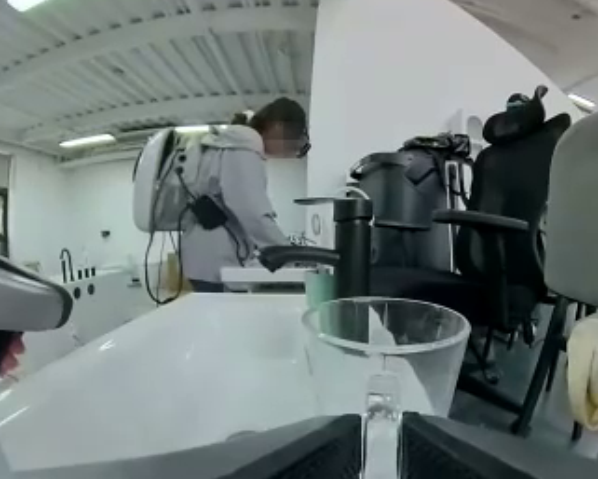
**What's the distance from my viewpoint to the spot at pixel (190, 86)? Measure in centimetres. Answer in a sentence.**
From the viewpoint of this photo, the spot at pixel (190, 86) is 369.2 cm away.

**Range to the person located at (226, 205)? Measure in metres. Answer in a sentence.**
The distance from the camera to the person located at (226, 205) is 1.102 m.

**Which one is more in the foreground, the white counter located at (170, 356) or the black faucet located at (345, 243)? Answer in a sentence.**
Of the white counter located at (170, 356) and the black faucet located at (345, 243), the one in front from the camera's view is the black faucet.

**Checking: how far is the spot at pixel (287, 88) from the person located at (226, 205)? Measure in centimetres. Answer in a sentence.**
Measured point to point, the spot at pixel (287, 88) and the person located at (226, 205) are 326.5 cm apart.

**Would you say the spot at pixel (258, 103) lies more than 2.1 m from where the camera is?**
yes

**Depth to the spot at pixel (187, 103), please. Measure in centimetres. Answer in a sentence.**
Looking through the camera, the spot at pixel (187, 103) is about 407.8 cm away.

